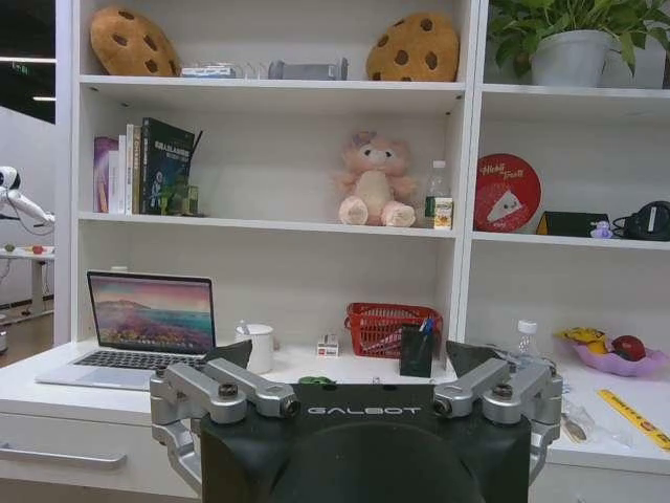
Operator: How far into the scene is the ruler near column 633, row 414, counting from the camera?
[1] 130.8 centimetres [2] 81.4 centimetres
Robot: 2
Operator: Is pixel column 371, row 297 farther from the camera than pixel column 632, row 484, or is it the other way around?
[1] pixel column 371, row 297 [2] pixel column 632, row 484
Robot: 1
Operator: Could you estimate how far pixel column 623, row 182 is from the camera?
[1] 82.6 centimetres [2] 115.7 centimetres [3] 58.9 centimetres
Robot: 2
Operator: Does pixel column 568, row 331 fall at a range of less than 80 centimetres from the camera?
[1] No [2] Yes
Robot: 1
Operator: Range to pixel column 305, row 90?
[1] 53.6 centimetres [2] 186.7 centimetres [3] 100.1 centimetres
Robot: 3
